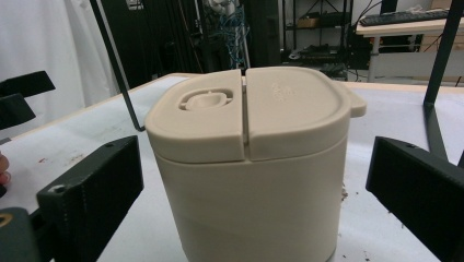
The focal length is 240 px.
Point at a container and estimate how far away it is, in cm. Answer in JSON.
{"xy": [235, 166], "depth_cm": 5.8}
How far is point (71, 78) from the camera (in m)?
1.499
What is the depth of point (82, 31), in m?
1.506
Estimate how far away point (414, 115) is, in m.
0.297
